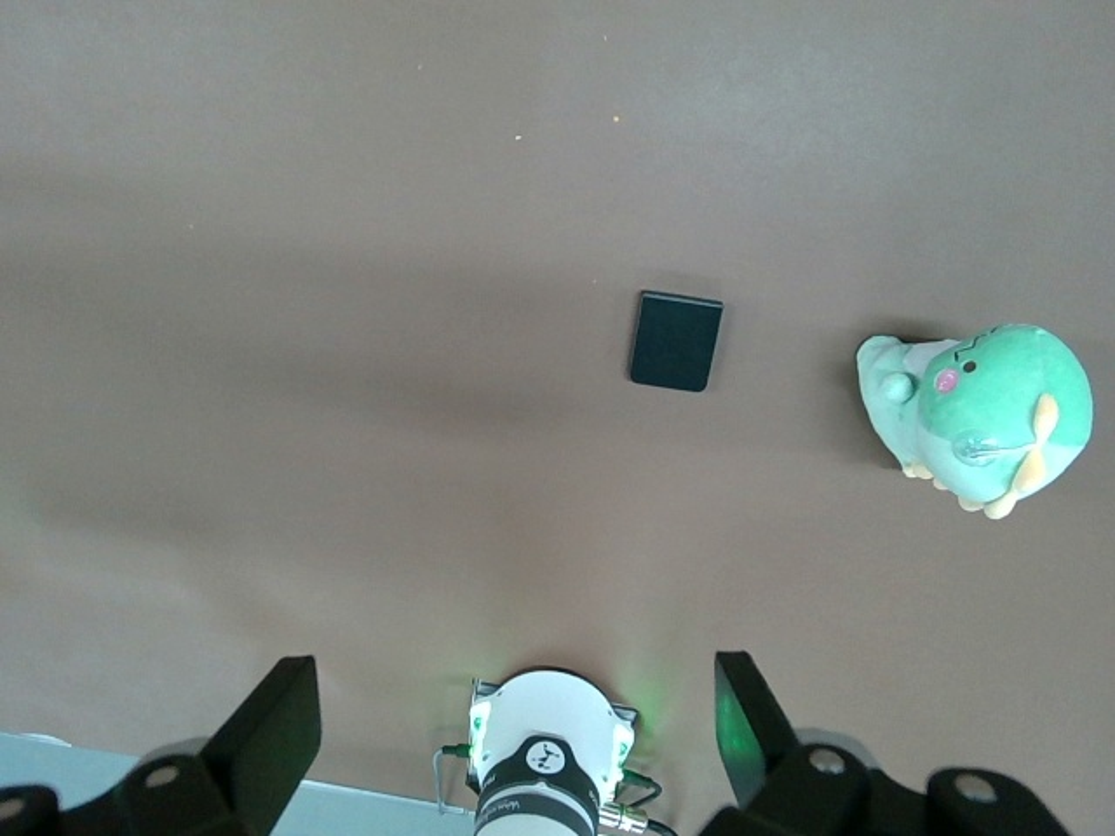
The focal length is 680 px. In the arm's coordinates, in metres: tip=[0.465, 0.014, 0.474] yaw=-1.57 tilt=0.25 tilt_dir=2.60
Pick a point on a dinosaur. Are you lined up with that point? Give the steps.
Dinosaur: at (974, 420)
Where the gripper would land: (611, 317)
Offset right in the image ~ 0.251 m
Offset up in the image ~ -0.037 m
Image right, in the arm's axes = (cos(yaw), sin(yaw)) = (cos(-1.57), sin(-1.57)) = (0.001, -1.000)
Image up, in the arm's axes = (-sin(yaw), cos(yaw)) = (1.000, 0.001)
Move = offset right * image right + offset up * image up = 0.251 * (0.001, -1.000) + (-0.037) * (1.000, 0.001) = (-0.037, -0.251) m
Goal = tip + move = (0.465, 0.014) + (-0.037, -0.251) = (0.428, -0.237) m
Length of the move = sqrt((-0.037)**2 + (-0.251)**2) = 0.254 m
Lined up (within 0.02 m)? 0.254 >= 0.02, so no
